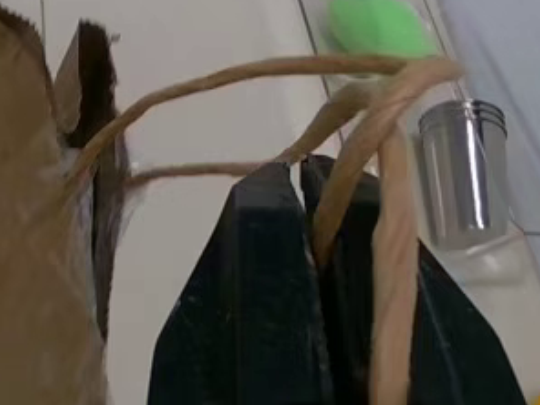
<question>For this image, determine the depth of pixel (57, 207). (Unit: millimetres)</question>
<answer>109 millimetres</answer>
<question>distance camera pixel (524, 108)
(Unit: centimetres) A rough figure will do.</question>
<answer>55 centimetres</answer>
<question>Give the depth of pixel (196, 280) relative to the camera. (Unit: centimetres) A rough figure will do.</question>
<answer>7 centimetres</answer>
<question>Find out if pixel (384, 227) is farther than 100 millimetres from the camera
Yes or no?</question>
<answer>no</answer>
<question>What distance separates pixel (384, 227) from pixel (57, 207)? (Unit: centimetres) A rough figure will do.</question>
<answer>6 centimetres</answer>
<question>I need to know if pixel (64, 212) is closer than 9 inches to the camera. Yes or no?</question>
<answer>yes</answer>
